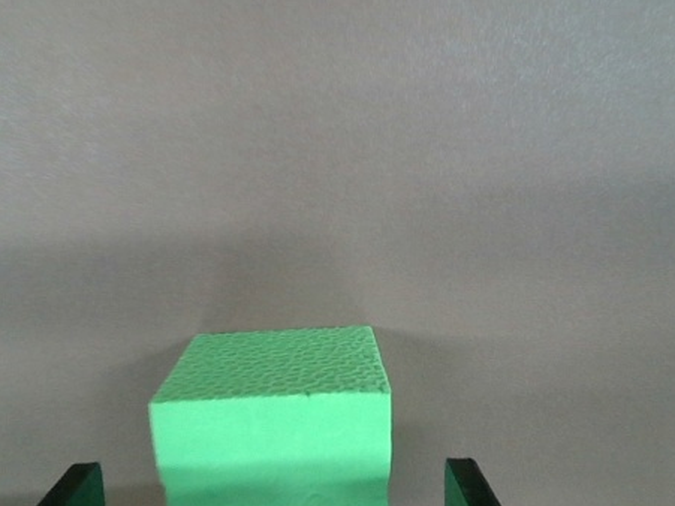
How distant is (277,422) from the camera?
132 millimetres

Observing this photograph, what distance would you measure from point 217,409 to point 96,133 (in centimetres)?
10.1

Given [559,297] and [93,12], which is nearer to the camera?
[93,12]

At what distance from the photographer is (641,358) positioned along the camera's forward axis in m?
0.200

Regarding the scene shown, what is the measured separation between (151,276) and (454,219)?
101mm

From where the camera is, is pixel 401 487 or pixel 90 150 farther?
pixel 401 487

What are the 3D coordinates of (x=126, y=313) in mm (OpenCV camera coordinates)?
(-71, 20, 191)

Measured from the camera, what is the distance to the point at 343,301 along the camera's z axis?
19.4 centimetres

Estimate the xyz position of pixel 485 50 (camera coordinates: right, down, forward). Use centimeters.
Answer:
(4.6, -6.3, 18.3)

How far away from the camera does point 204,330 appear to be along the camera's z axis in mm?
193

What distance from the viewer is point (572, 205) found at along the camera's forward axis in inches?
7.53

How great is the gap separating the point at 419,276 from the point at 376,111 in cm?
5.5

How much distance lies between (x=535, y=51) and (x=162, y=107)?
0.387ft

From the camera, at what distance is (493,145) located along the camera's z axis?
0.187m

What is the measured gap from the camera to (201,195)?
18.6cm

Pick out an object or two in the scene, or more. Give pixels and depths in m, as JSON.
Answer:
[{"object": "green block", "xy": [276, 460], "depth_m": 0.133}]

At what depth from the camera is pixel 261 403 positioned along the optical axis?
5.15 inches
